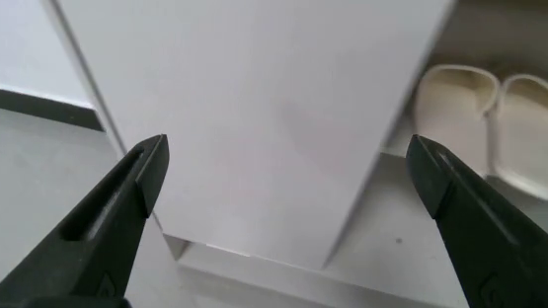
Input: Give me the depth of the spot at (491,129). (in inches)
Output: Depth: 15.0 in.
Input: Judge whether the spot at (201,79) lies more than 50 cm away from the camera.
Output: No
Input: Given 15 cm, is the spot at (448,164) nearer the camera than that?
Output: Yes
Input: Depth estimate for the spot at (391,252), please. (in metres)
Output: It's about 0.532 m away.
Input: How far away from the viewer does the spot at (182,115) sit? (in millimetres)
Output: The spot at (182,115) sits about 307 mm away.
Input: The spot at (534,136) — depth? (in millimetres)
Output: It's roughly 370 mm from the lens.
